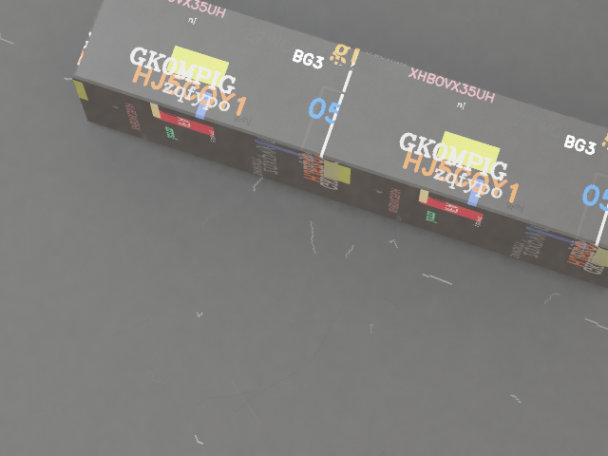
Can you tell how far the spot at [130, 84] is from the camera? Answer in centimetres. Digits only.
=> 64.3
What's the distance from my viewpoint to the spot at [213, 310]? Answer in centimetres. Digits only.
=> 67.2
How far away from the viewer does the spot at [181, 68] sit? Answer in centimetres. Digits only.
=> 64.4
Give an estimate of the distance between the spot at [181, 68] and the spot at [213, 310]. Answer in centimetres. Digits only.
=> 8.3
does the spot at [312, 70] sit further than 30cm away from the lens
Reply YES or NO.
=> YES
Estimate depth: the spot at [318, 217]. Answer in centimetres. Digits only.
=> 68.0
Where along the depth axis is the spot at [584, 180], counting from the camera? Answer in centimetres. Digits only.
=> 63.3
